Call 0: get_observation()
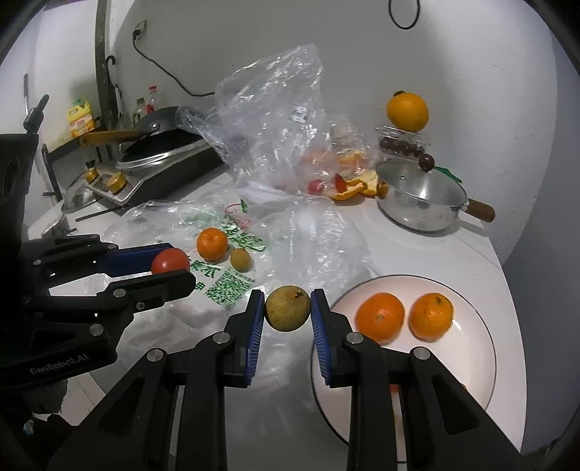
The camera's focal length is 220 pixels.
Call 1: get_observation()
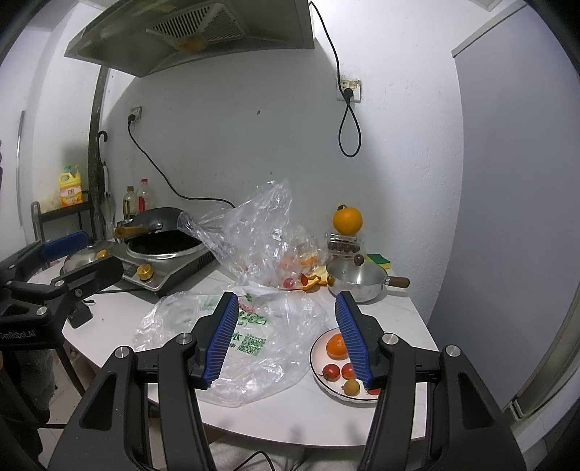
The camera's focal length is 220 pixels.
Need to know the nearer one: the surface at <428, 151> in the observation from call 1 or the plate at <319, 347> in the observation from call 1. plate at <319, 347> in the observation from call 1
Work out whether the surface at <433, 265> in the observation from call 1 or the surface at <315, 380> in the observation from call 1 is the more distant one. surface at <433, 265> in the observation from call 1
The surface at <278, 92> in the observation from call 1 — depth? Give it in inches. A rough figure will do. 28
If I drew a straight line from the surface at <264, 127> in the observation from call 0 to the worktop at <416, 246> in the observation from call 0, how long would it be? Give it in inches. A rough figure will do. 12
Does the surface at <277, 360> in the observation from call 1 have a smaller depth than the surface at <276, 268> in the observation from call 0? no
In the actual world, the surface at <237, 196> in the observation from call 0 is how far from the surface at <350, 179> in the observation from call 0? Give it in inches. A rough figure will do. 8
